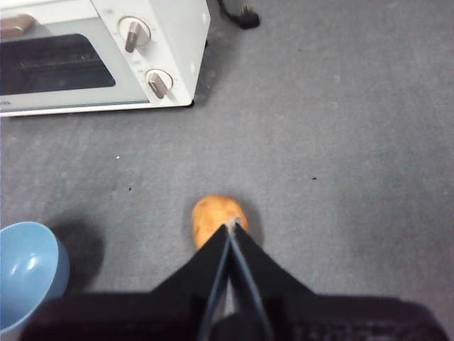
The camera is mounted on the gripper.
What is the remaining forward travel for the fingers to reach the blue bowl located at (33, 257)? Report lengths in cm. 22.4 cm
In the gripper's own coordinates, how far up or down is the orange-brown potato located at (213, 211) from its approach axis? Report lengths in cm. 9.4 cm down
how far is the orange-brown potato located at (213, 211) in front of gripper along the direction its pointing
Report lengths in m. 0.188 m
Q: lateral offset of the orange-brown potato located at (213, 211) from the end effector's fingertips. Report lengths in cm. 2.0 cm to the left
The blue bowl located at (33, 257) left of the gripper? yep
